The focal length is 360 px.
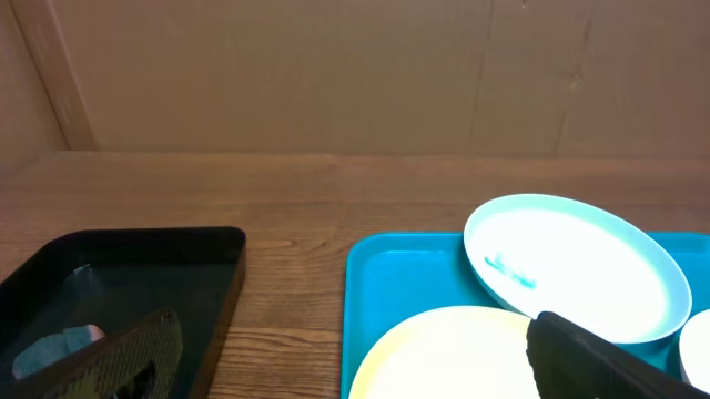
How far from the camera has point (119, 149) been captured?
65.1cm

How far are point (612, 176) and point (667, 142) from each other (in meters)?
0.147

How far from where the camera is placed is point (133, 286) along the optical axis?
0.339 meters

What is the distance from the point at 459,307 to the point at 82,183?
0.561 m

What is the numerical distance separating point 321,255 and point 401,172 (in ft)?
0.757

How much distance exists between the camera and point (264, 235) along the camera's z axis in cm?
41.8

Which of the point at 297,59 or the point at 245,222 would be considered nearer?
the point at 245,222

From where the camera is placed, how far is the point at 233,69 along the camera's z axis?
0.574 metres

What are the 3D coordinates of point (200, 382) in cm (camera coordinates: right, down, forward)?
(-10.3, 12.0, 23.5)

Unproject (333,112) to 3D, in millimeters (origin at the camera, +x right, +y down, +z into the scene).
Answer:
(-39, -147, 600)

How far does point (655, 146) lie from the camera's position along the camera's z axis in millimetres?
600

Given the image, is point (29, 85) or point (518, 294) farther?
point (29, 85)

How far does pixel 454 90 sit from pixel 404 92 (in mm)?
79

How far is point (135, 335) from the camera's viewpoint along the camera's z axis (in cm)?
7.6

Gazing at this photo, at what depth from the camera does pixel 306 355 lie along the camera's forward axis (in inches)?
11.00

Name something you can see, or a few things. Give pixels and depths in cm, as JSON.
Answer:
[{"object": "yellow-green plate", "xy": [445, 355], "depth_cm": 27.4}, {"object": "blue plate", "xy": [571, 261], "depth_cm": 35.8}, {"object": "black tray", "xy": [145, 255], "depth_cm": 36.2}]

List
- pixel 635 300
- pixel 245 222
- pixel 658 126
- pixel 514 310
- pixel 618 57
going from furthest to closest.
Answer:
pixel 658 126 → pixel 618 57 → pixel 245 222 → pixel 635 300 → pixel 514 310

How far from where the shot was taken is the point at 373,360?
0.252 m
